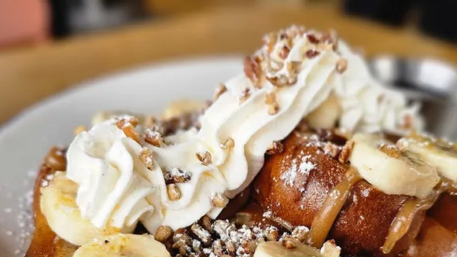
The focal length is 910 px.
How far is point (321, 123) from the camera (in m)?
0.328
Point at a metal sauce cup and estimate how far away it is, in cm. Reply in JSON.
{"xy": [429, 89], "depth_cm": 44.5}
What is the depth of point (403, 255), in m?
0.305
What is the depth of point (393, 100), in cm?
35.4
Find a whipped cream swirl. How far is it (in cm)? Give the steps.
Pixel: (227, 134)
Endpoints: (76, 200), (369, 74)
Apparent size = sqrt((369 - 76)**2 + (200 - 74)**2) = 319 px
Actual size ~ 10.6 cm
Depth = focal length * actual size / apparent size = 910 * 10.6 / 319 = 30.2 cm
